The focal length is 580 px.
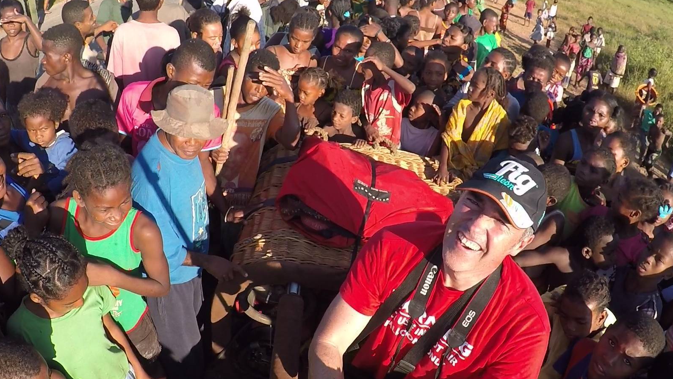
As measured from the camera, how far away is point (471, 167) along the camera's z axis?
467 cm

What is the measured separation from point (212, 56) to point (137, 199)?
1.48 m

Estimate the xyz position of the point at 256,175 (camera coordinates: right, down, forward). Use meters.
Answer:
(-0.55, -0.09, 3.96)

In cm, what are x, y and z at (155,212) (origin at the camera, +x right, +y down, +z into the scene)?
(-92, 12, 295)

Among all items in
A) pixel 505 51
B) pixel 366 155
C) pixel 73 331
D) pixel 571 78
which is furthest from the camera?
pixel 571 78

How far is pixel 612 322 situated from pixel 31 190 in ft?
11.2

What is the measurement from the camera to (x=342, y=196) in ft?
10.3

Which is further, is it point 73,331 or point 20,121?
point 20,121

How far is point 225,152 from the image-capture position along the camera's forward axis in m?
3.66

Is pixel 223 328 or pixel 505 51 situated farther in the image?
pixel 505 51

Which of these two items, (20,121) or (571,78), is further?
(571,78)

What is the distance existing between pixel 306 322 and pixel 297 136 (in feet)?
5.02

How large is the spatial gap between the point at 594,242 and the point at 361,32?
348 centimetres

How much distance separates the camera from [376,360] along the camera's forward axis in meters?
2.33

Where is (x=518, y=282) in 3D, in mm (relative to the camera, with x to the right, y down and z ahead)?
(670, 343, 2128)

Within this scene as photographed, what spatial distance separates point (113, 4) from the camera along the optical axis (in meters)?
6.89

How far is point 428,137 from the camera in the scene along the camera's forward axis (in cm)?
528

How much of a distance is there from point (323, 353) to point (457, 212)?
0.72m

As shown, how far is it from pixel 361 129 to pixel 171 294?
2446mm

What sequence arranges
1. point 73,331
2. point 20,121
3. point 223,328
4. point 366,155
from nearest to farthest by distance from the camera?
point 73,331 → point 223,328 → point 366,155 → point 20,121

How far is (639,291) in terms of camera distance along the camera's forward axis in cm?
353

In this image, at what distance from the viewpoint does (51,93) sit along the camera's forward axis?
3.98 metres

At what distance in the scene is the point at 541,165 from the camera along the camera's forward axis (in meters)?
4.08
